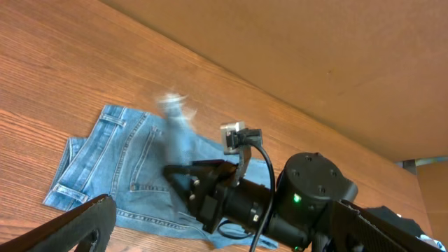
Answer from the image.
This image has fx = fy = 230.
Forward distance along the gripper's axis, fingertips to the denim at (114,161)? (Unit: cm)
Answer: 31.1 cm forward.
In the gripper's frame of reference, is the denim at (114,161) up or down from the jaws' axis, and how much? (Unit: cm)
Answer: 19.4 cm down.
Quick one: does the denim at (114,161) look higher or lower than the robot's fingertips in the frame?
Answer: Higher.
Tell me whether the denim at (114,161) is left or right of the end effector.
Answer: Left!
